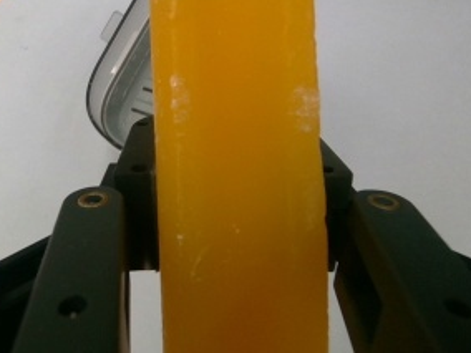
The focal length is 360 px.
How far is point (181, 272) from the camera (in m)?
0.074
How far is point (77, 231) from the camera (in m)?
0.067
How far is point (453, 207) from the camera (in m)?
0.226
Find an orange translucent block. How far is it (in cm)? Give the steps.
Location: (241, 207)
Opposite edges: (156, 157), (318, 150)
Span in pixels = √((318 − 156)² + (157 − 150)²) = 162 px
Actual span ≈ 3.4 cm
Depth = focal length × actual span ÷ span in pixels = 360 × 3.4 ÷ 162 = 7.6 cm
